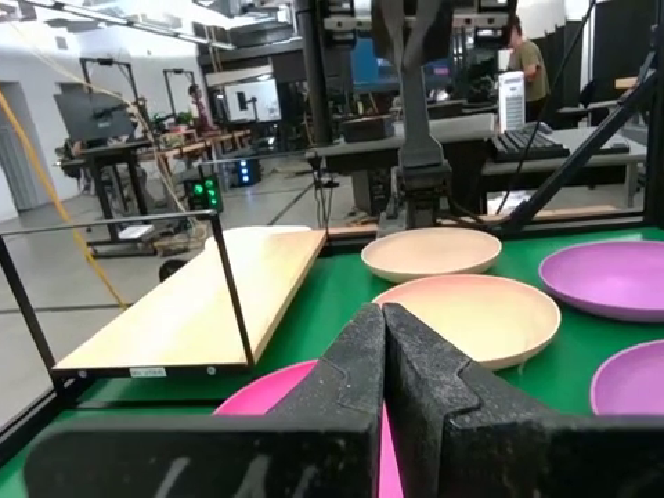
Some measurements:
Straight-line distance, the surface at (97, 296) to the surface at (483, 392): three hundred fifty-nine centimetres.
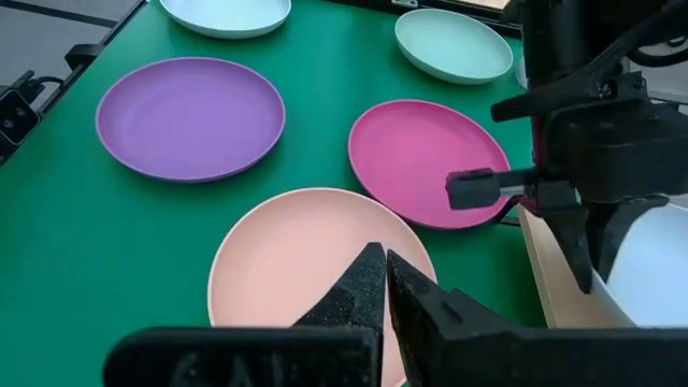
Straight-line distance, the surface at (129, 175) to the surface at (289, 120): eighteen centimetres.
